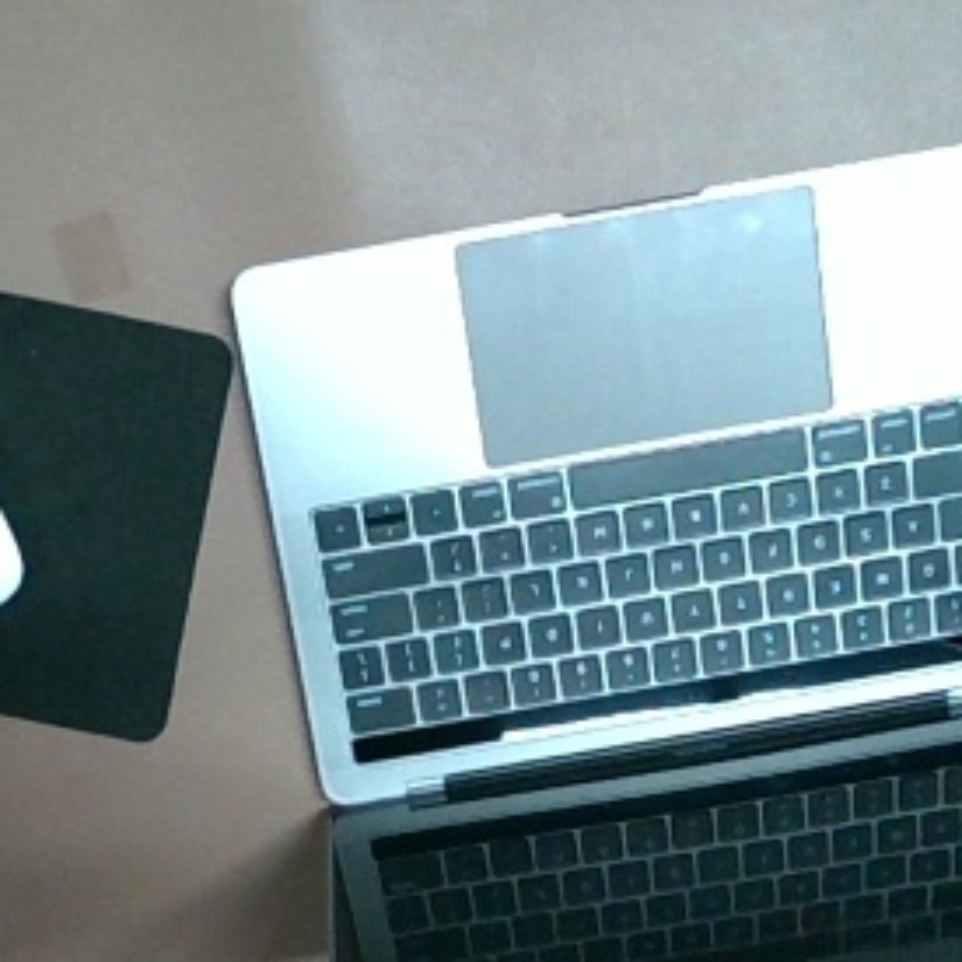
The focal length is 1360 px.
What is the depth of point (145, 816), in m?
0.550
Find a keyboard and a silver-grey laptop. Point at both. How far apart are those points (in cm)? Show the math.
Keyboard: pixel (690, 568), depth ~ 52.7 cm
Silver-grey laptop: pixel (683, 474), depth ~ 51.9 cm
Offset across the image ~ 3.6 cm
Depth offset = 52.7 - 51.9 = 0.8 cm
Straight-line distance = sqrt(offset across the image**2 + depth offset**2) = sqrt(3.6**2 + 0.8**2) = 3.7 cm
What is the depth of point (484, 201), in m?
0.502
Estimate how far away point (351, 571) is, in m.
0.525
